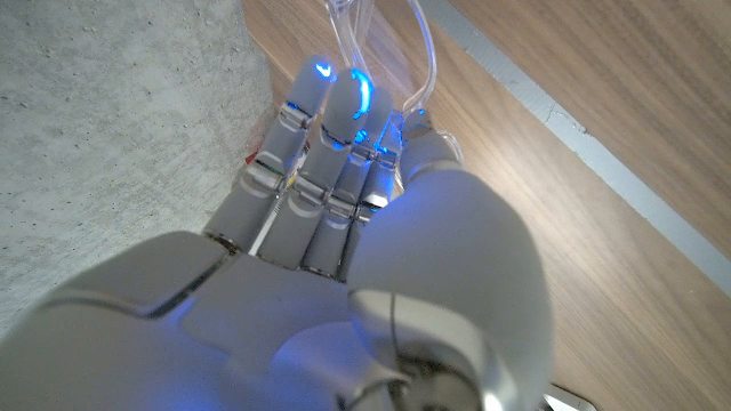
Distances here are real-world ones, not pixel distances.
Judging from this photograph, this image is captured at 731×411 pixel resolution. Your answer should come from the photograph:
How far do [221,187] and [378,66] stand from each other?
665 mm

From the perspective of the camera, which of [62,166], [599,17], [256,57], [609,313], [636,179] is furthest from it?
[256,57]

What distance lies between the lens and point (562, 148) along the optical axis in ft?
0.713

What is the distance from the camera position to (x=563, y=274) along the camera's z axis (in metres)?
0.305

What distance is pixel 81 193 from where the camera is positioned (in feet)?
1.465

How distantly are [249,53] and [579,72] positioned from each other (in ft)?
1.735

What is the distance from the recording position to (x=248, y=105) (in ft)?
1.975

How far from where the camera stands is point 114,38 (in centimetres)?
32.6

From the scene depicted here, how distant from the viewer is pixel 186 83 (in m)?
0.446

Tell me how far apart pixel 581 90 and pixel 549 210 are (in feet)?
0.390

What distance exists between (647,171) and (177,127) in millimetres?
663

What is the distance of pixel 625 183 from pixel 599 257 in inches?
3.59

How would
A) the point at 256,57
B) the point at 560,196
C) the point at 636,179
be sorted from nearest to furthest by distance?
the point at 636,179, the point at 560,196, the point at 256,57

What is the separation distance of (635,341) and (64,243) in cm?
92.3

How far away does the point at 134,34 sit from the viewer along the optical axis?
13.31 inches

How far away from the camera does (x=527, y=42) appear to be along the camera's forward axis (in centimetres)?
18.8

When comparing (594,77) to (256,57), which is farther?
(256,57)

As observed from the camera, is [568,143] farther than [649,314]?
No

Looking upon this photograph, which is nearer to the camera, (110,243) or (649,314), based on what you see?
(649,314)

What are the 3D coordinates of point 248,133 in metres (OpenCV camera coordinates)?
(-0.302, -0.196, 0.681)

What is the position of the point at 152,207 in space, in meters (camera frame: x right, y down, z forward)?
(-0.501, -0.010, 0.609)

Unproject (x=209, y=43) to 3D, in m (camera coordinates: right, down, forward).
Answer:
(-0.253, -0.260, 0.425)

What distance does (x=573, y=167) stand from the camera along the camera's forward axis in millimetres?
220
